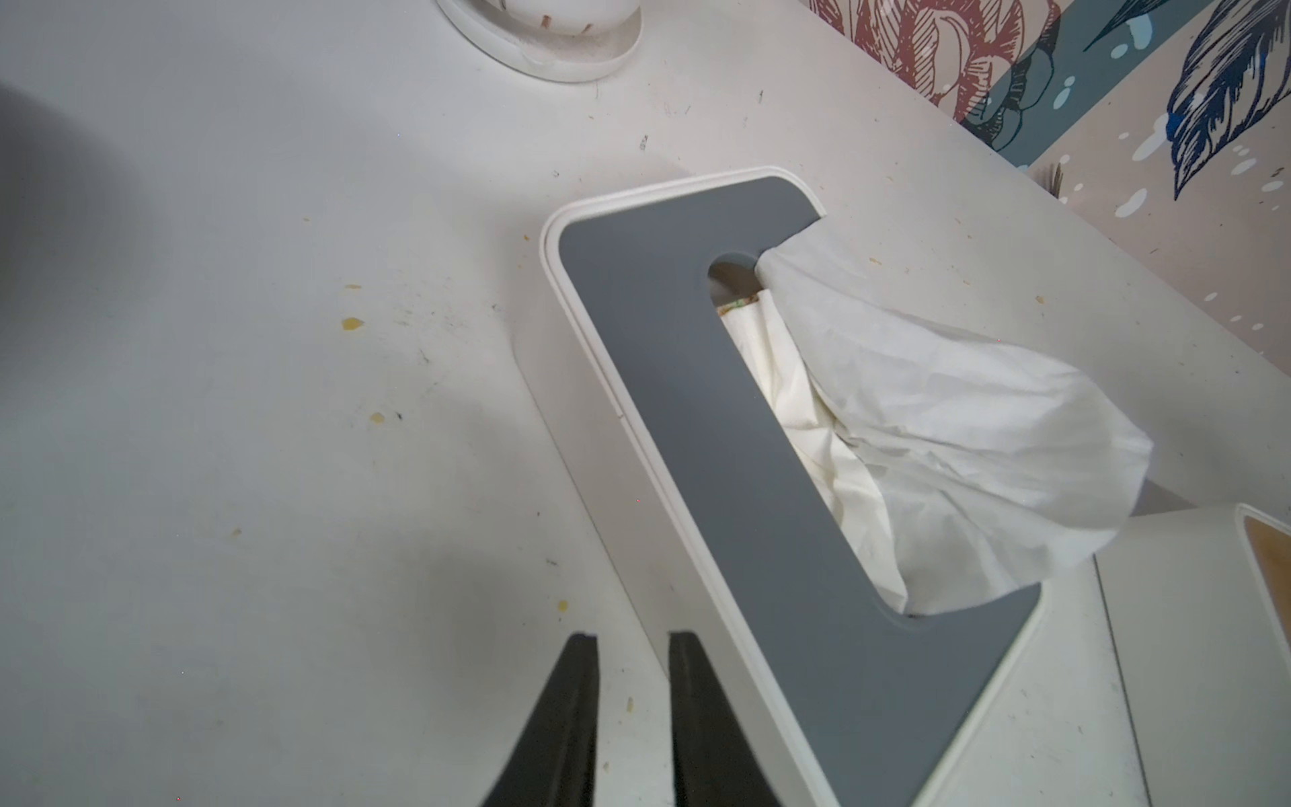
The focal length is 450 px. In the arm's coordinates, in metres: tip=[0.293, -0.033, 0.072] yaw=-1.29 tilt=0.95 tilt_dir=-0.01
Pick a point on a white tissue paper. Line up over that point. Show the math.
White tissue paper: pixel (1002, 455)
Spot straight below the gripper: (564, 637)
Offset right in the image ≈ 0.110 m
Offset up in the image ≈ 0.047 m
Image right, in the arm's axes = (cos(yaw), sin(yaw)) = (cos(-1.29), sin(-1.29)) = (0.277, -0.961)
Image up, in the arm's axes = (-sin(yaw), cos(yaw)) = (0.961, 0.277)
Move = offset right × image right + offset up × image up = 0.110 × (0.277, -0.961) + 0.047 × (0.961, 0.277) = (0.076, -0.093) m
Goal = tip + move = (0.293, -0.033) + (0.076, -0.093) = (0.369, -0.126) m
Length of the move = √(0.076² + (-0.093)²) = 0.120 m
Already lined up (within 0.02 m)? 0.120 ≥ 0.02, so no
